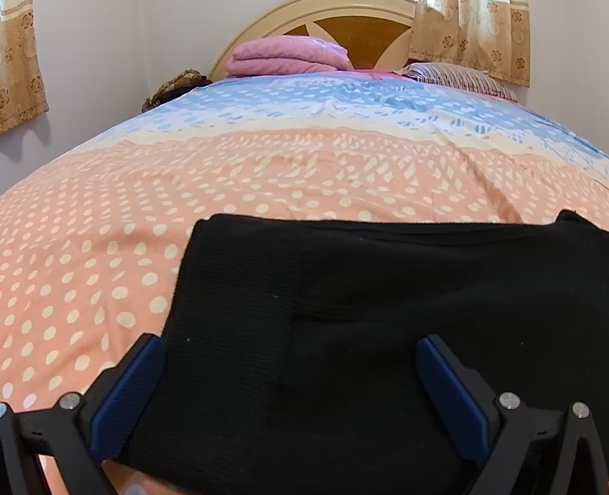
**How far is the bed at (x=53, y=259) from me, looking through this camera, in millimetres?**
The depth is 173 millimetres.

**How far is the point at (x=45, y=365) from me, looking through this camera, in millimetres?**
The depth is 106 millimetres.

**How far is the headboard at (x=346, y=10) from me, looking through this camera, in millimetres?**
The depth is 1394 millimetres.

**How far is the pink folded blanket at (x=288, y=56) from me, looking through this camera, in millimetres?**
The depth is 1263 millimetres.

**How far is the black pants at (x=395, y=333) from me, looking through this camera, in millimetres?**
The depth is 114 millimetres.

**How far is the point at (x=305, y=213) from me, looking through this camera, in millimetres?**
The depth is 218 millimetres.

